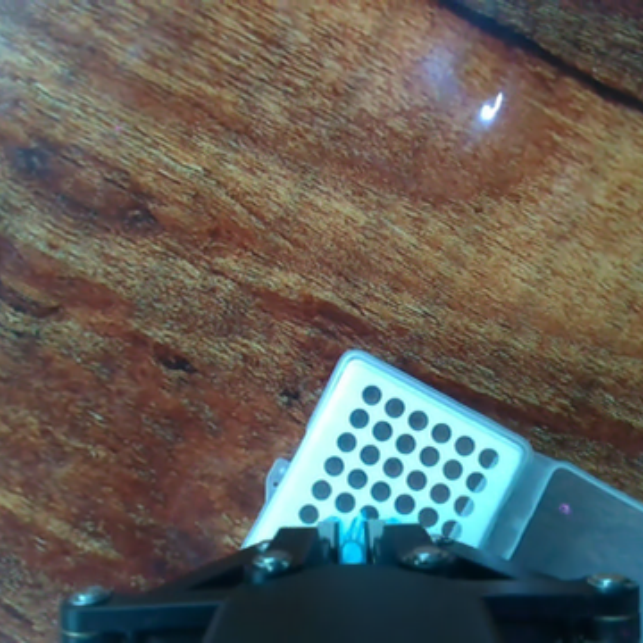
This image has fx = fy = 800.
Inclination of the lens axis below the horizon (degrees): 86°
